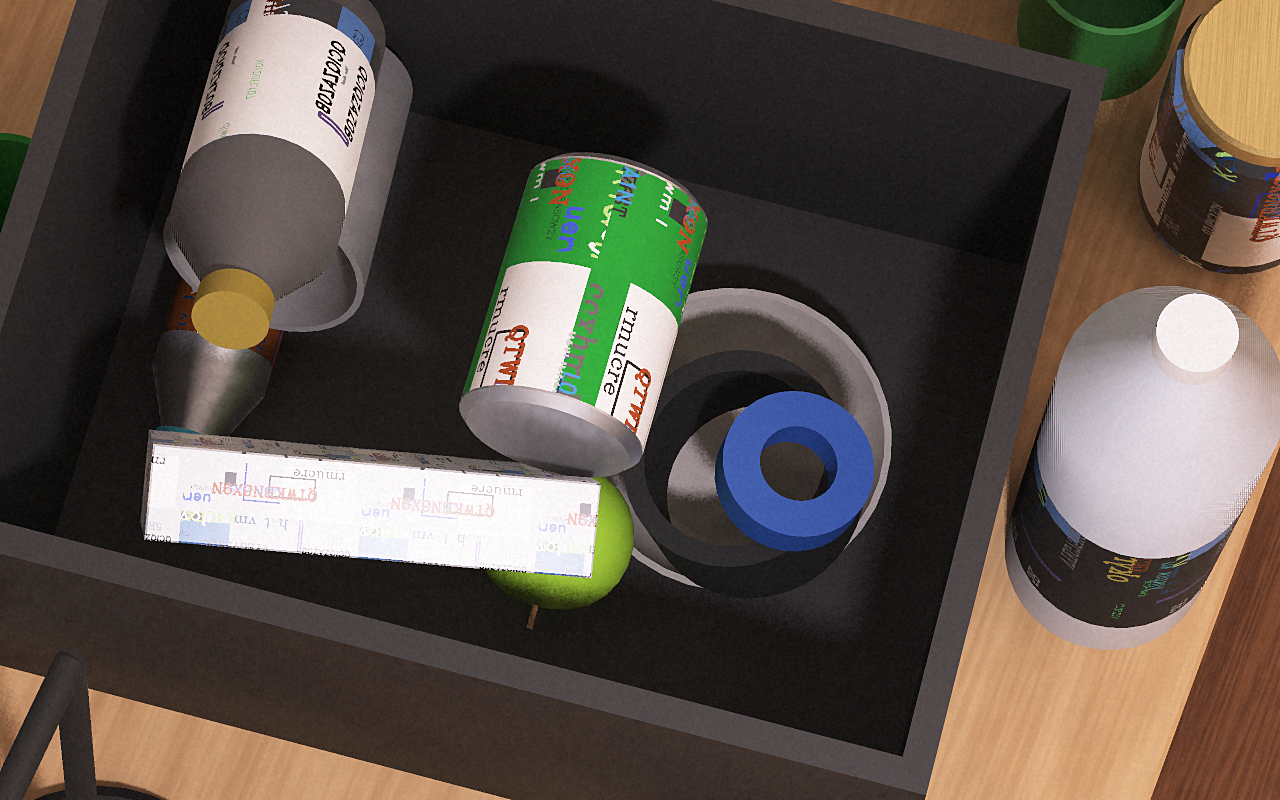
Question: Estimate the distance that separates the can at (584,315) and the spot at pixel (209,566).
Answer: 0.28 m.

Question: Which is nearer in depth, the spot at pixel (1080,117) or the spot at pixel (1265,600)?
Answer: The spot at pixel (1080,117).

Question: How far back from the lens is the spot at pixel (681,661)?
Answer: 1.84 m.

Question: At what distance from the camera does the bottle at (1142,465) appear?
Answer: 1.61 m.

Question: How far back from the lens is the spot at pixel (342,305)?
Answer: 1.80 m.

